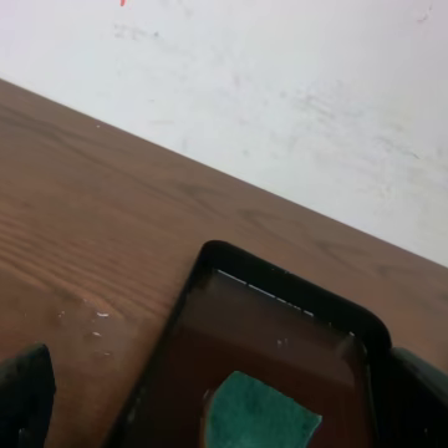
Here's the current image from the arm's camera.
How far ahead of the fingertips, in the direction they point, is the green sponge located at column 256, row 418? 4.2 in.
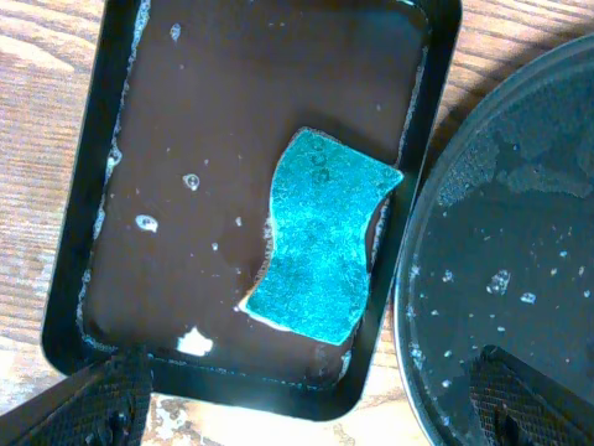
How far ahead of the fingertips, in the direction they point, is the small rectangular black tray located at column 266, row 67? 7.6 in.
